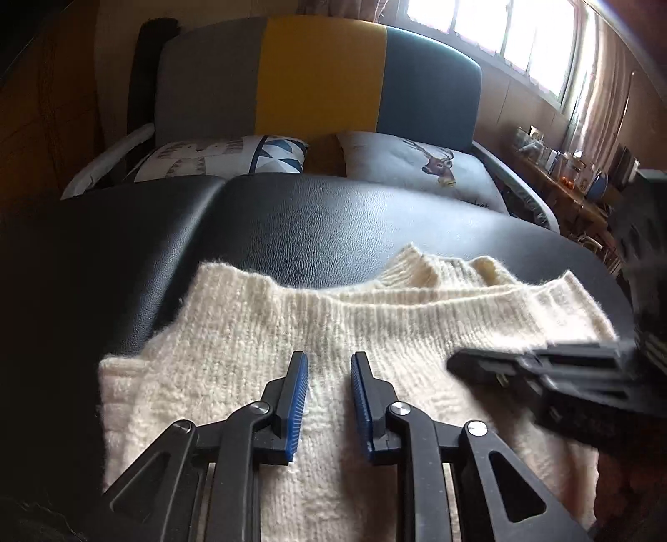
1. Depth estimate for the surface at <327, 287>, please.
Roughly 200 millimetres.
2. Which is closer to the camera if you compare the surface at <351, 111> and the surface at <145, 196>?
That would be the surface at <145, 196>.
3. What's the range from the camera to the surface at <130, 289>?
Roughly 174 millimetres from the viewpoint.
4. Depth to the surface at <257, 256>, please.
It's 213 millimetres away.
5. Depth estimate for the surface at <359, 76>, please.
583 millimetres.
6. Where along the depth axis is the surface at <397, 175>, counting from the camera?
Roughly 578 millimetres from the viewpoint.
7. What is the direct line distance between the surface at <145, 196> and the surface at <351, 111>?
Somewhere around 664 millimetres.
